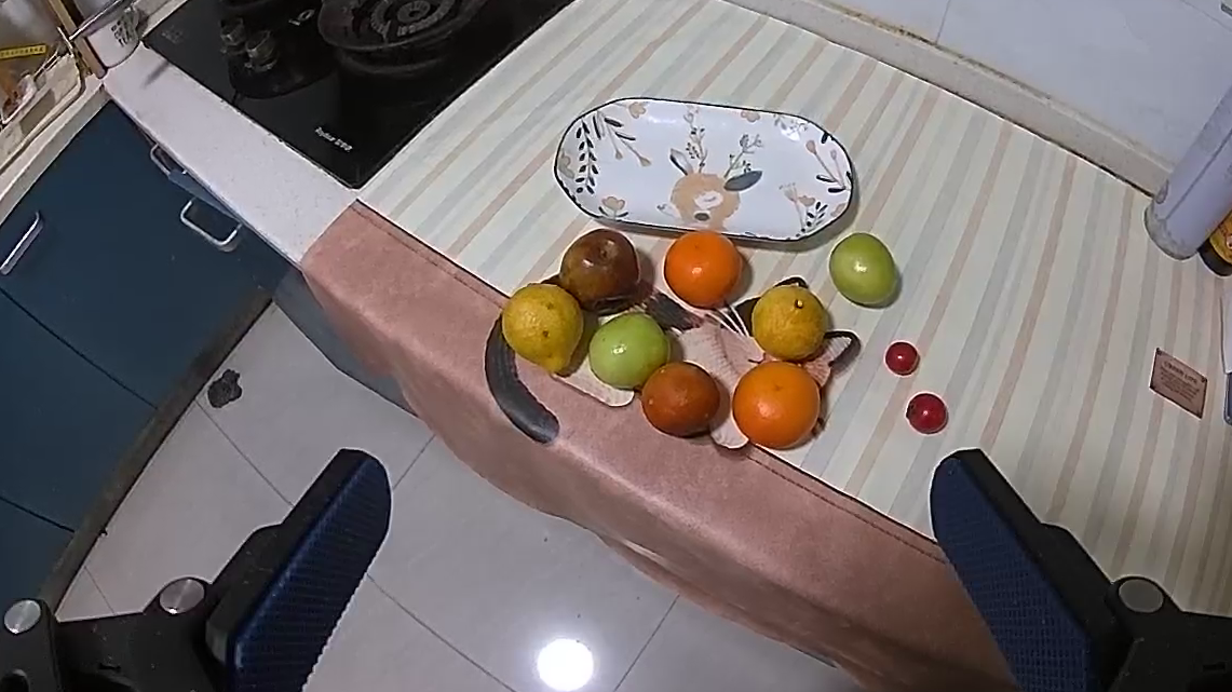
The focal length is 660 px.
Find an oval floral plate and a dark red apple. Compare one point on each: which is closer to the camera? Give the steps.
Oval floral plate: pixel (704, 173), depth ≈ 62.4 cm
Dark red apple: pixel (599, 268), depth ≈ 51.4 cm
Compare the depths: 51.4 < 62.4
Answer: dark red apple
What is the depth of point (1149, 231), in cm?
58.0
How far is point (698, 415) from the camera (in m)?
0.46
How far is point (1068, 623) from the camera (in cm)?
6.4
